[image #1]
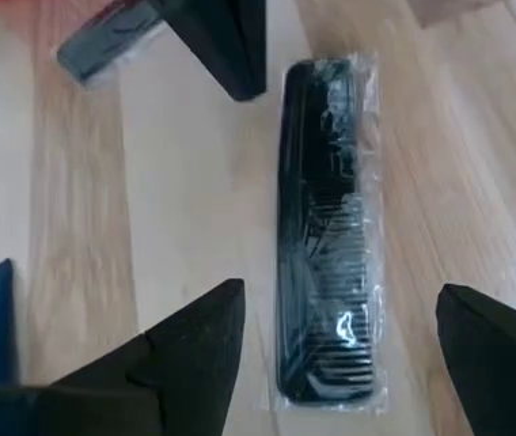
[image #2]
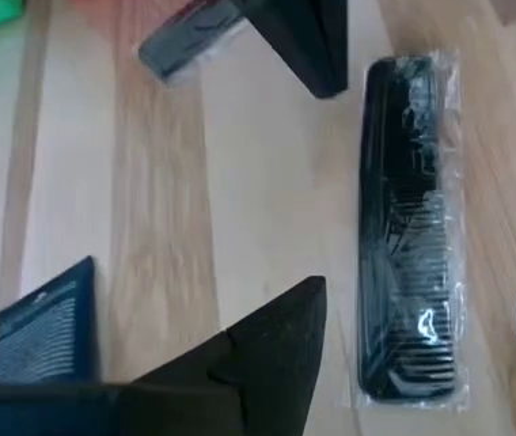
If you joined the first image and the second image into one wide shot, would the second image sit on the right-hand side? no
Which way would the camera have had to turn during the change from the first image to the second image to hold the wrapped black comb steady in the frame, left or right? right
